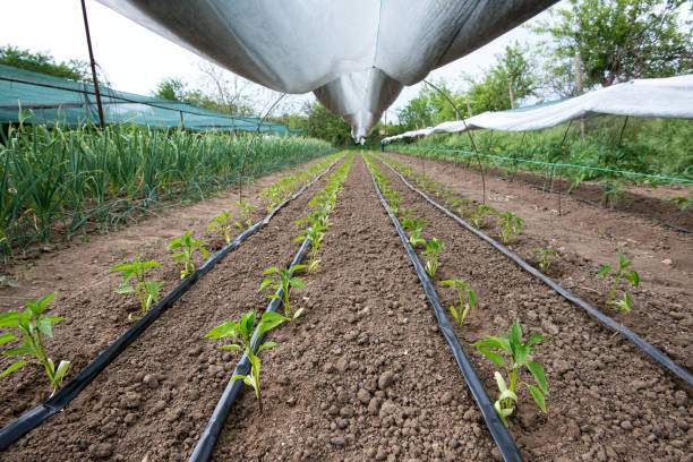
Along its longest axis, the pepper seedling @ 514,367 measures 19.0 centimeters.
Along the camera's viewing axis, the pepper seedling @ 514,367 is 60.4 centimeters out.
